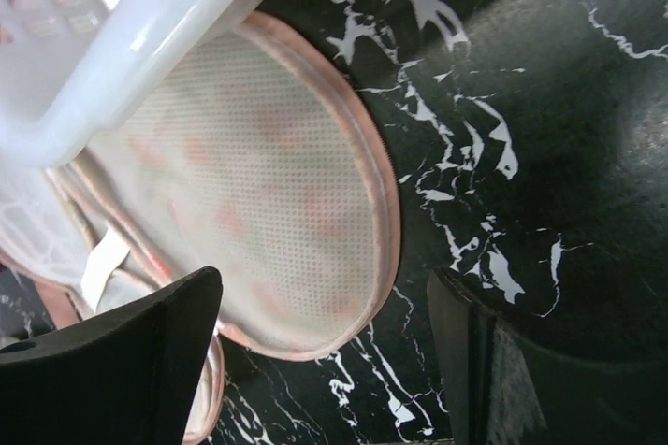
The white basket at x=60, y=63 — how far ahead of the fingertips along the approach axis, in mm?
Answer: Measured along the approach axis, the fingertips are short of the white basket at x=60, y=63 by 56 millimetres.
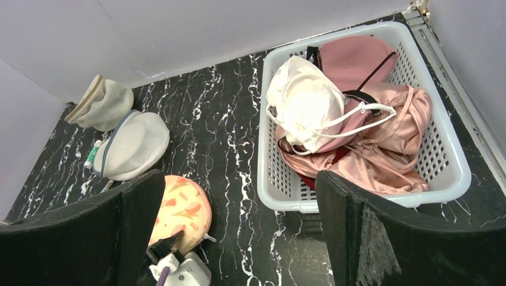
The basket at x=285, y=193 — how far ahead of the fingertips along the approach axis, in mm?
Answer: Measured along the approach axis, the fingertips are short of the basket at x=285, y=193 by 132 millimetres.
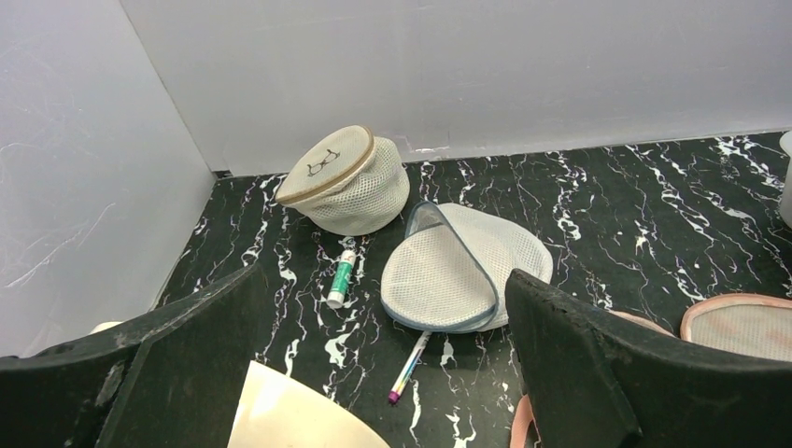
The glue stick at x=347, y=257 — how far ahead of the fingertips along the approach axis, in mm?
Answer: Measured along the approach axis, the fingertips are short of the glue stick at x=347, y=257 by 234 millimetres.
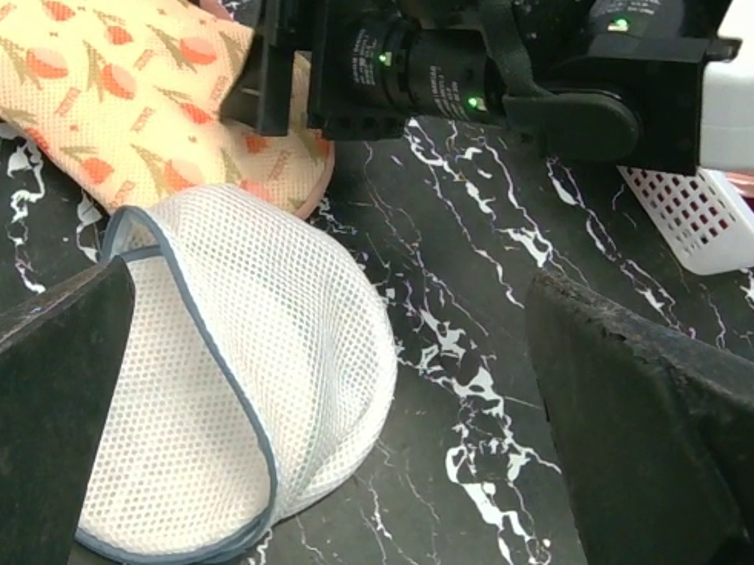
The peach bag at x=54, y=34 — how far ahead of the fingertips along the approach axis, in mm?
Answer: Measured along the approach axis, the fingertips are short of the peach bag at x=54, y=34 by 285 millimetres.
